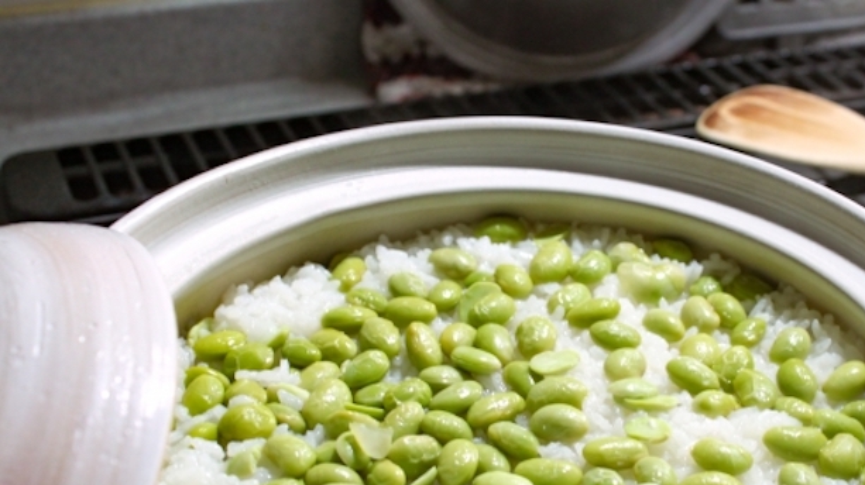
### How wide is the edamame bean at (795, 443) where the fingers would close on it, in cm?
0.9 centimetres

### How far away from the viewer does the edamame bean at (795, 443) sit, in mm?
Close to 398 millimetres.

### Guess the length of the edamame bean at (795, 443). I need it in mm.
Around 15 millimetres long.

